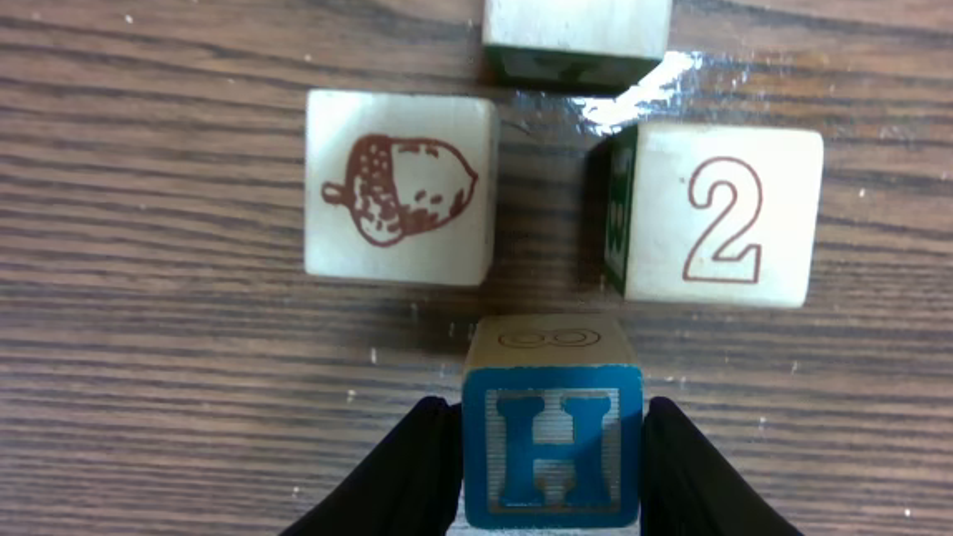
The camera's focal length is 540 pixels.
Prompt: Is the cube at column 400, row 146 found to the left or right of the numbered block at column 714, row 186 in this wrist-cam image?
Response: Left

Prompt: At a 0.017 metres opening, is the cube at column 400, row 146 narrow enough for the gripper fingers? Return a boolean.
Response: False

